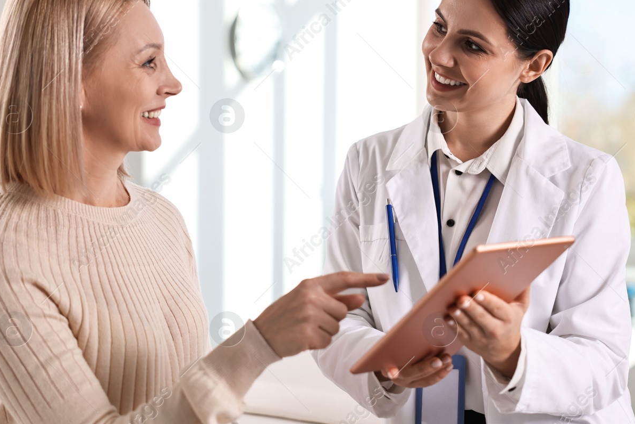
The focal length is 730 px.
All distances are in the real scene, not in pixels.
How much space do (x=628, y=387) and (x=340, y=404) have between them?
1567 mm

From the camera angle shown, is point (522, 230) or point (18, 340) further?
point (522, 230)

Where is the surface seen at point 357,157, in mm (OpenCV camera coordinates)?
(85, -117, 1560)

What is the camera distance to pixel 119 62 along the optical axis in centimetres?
110

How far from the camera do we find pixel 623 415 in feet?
4.44

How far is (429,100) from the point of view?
4.66 ft

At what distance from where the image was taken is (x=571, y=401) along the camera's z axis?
1240mm

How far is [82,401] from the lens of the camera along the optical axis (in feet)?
3.10

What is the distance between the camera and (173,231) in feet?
4.25

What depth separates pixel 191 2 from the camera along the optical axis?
126 inches

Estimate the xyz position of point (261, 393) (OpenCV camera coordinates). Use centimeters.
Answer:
(-18, 57, 231)

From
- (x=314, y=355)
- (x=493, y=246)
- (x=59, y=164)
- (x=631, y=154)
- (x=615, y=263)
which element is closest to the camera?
(x=493, y=246)

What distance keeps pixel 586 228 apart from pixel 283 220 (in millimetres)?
2483

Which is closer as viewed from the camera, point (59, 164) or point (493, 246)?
point (493, 246)

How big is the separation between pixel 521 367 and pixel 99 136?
2.48 feet

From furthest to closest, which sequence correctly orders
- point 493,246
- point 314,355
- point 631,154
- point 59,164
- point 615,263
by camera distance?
point 631,154, point 314,355, point 615,263, point 59,164, point 493,246

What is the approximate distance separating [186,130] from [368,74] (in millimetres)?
1242

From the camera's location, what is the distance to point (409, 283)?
141cm

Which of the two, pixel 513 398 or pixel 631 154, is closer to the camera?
pixel 513 398

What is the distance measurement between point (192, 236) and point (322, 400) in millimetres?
1313

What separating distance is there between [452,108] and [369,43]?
2.63 m

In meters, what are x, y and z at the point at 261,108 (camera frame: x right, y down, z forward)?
(-0.27, -0.51, 3.58)

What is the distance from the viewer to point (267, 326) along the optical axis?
0.97 metres
